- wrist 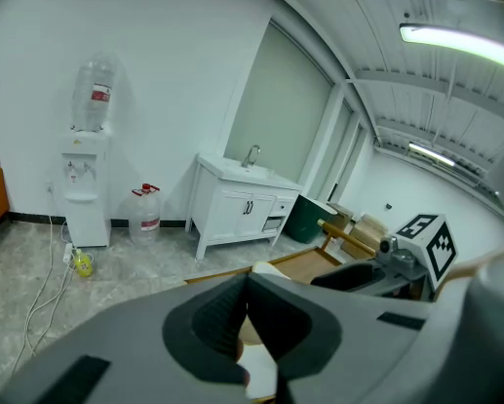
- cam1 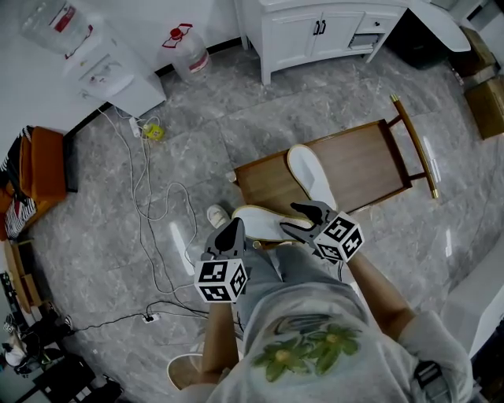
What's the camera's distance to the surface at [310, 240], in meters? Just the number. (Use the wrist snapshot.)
2.1
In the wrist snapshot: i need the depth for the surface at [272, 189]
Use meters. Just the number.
1.3
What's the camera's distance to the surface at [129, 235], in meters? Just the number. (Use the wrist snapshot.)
1.1
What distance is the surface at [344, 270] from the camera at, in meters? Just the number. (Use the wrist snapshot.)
0.2
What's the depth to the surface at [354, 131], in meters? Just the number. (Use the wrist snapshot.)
2.5
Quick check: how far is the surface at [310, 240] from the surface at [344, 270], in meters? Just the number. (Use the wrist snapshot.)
2.1
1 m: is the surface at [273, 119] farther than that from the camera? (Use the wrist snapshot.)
yes
